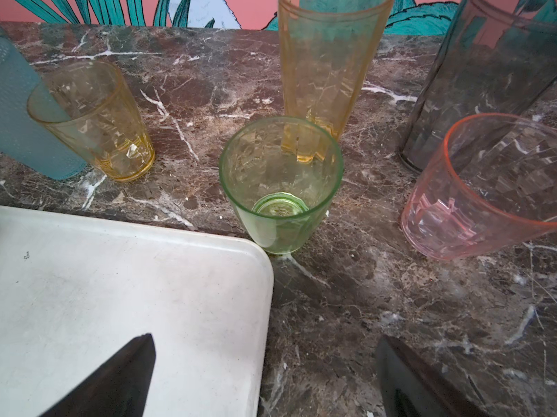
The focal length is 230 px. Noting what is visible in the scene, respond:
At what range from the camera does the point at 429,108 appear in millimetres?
214

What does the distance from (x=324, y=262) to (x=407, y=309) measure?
75mm

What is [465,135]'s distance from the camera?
0.607 feet

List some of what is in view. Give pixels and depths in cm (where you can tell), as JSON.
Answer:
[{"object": "short amber glass", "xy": [94, 119]}, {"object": "short green glass", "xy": [280, 181]}, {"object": "tall amber glass", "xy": [326, 68]}, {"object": "grey glass", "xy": [495, 72]}, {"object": "marble-patterned desk", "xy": [401, 307], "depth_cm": 20.4}, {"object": "pink glass", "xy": [499, 187]}]

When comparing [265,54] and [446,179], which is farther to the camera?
[265,54]

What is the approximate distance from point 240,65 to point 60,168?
10.92 inches

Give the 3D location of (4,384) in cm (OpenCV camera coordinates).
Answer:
(-22.1, 13.3, 17.0)

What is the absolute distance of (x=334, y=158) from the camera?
16.4cm

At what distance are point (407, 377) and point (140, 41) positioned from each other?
0.55 m

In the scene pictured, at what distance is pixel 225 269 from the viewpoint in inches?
8.44

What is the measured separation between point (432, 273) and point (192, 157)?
0.28 metres

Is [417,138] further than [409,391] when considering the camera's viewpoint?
Yes

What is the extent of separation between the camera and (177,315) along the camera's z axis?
0.642ft

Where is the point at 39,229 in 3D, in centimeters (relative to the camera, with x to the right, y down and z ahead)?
(-25.7, 2.1, 23.3)

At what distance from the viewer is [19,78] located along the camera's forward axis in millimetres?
194

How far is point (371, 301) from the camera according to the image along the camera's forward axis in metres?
0.21

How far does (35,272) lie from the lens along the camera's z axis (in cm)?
21.2

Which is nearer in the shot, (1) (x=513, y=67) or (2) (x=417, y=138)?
(1) (x=513, y=67)
